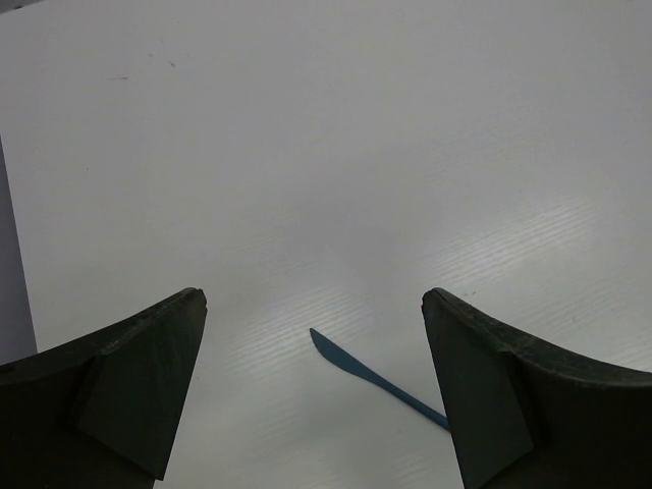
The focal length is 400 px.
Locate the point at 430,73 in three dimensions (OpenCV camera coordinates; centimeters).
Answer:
(9.9, -17.1, 38.5)

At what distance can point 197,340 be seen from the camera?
0.142 metres

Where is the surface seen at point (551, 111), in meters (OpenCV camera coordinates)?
(0.208, -0.130, 0.369)

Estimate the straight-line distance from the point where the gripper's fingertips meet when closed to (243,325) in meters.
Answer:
0.198

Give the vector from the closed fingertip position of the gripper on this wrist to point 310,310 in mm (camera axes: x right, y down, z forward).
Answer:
(-10, 34, 182)

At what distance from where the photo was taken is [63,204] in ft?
1.198

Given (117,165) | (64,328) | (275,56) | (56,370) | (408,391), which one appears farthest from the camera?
(275,56)

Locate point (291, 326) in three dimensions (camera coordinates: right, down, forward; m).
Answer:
(-0.031, 0.063, 0.329)

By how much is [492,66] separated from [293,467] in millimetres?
399

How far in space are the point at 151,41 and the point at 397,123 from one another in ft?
0.886

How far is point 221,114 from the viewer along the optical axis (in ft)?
1.256

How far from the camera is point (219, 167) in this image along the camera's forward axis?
1.210 ft

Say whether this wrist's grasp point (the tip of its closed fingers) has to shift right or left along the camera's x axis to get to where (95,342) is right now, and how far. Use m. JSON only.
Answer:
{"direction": "left", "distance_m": 0.049}

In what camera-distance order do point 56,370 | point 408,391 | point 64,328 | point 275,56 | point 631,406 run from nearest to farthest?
point 631,406 → point 56,370 → point 408,391 → point 64,328 → point 275,56

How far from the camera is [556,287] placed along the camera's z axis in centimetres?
32.8

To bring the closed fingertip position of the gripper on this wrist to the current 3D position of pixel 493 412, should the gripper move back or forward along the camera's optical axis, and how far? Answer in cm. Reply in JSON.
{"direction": "back", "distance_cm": 6.1}

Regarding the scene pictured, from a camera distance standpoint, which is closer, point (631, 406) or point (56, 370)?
point (631, 406)

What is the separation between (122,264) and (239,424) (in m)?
0.171

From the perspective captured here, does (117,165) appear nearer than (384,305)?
No

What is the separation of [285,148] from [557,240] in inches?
9.98

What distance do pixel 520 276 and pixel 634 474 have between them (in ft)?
0.996

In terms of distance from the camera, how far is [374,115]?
0.376m

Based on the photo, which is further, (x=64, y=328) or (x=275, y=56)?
(x=275, y=56)

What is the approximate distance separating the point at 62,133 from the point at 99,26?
0.418 feet

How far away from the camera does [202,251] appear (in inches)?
13.74

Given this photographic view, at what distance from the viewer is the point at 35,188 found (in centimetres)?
37.0

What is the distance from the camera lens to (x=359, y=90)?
0.384 m
